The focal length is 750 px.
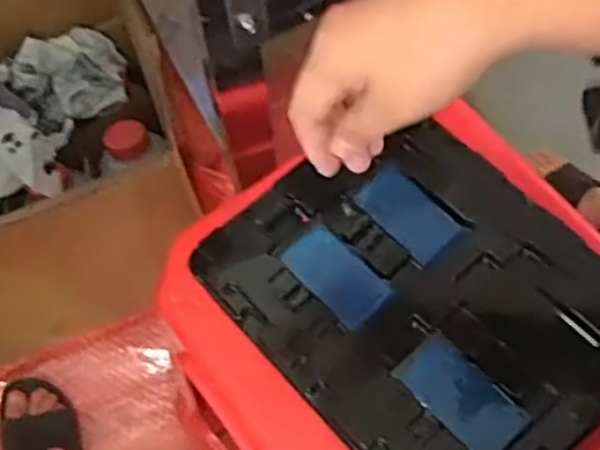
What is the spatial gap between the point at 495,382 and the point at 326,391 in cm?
11.4

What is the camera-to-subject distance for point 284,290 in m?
0.537

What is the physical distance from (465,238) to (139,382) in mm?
618

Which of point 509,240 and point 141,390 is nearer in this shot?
point 509,240

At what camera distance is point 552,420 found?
1.597ft

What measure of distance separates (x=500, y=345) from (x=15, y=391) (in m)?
0.744

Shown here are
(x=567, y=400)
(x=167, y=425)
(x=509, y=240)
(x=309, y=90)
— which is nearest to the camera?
(x=309, y=90)

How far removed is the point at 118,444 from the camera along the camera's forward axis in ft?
3.236

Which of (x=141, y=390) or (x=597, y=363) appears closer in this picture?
(x=597, y=363)

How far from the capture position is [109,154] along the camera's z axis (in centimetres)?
87.0

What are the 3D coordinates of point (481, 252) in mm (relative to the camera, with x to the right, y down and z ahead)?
(132, 20, 545)

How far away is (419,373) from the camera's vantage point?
1.658 feet

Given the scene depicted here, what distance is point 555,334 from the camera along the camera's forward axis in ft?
1.698

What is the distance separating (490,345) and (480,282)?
0.153 feet

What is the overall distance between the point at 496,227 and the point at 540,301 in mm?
62

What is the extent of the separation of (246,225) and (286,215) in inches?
1.20

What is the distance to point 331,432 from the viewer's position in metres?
0.499

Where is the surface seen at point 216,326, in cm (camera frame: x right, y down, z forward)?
(-6.1, 7.4, 54.0)

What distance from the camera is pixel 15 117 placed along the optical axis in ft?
2.739

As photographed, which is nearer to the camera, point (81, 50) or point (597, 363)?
point (597, 363)

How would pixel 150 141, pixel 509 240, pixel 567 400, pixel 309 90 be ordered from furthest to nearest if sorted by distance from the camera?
pixel 150 141
pixel 509 240
pixel 567 400
pixel 309 90

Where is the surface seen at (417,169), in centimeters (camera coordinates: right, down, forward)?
(9.0, -4.2, 57.2)

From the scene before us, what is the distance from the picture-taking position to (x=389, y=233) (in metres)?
0.555
